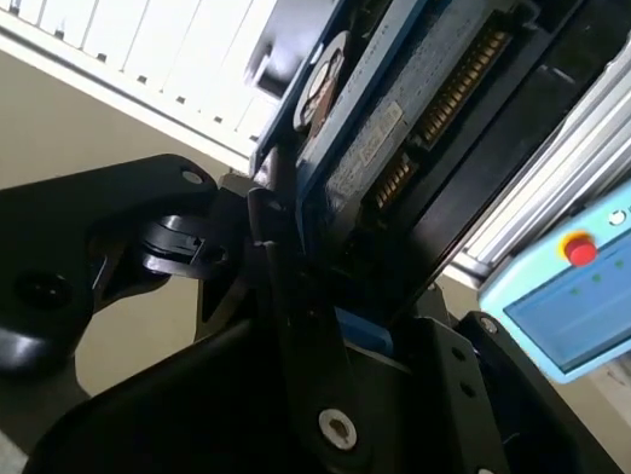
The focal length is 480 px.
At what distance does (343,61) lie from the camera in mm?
145

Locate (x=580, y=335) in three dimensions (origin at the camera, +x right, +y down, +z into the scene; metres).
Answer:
(0.326, 0.121, 0.591)

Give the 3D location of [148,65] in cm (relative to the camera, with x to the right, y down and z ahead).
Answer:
(-15.9, -16.2, 44.3)

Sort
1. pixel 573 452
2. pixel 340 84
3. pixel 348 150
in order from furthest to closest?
pixel 340 84 → pixel 348 150 → pixel 573 452

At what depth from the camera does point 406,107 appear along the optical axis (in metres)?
0.10

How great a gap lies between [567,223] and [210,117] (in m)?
0.39

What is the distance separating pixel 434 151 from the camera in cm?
9.7

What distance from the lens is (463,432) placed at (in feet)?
0.25

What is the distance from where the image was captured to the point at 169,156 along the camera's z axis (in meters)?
0.11

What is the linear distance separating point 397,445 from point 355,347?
0.069 feet

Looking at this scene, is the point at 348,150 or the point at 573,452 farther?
the point at 348,150

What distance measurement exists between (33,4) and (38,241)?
1.482 feet

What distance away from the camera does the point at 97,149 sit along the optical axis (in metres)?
1.34

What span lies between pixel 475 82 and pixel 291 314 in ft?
0.18

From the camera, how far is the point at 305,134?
0.518 ft

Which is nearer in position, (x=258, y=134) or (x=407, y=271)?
(x=407, y=271)

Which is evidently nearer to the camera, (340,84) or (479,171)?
(479,171)

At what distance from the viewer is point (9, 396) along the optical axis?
58 millimetres

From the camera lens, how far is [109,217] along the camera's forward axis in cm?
8.2

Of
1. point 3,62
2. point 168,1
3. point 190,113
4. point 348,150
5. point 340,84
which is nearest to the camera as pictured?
point 348,150

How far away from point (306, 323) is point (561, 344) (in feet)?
2.01

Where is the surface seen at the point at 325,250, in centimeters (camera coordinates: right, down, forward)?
(0.2, 0.3, 11.0)

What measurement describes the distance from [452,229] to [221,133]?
1.363 feet
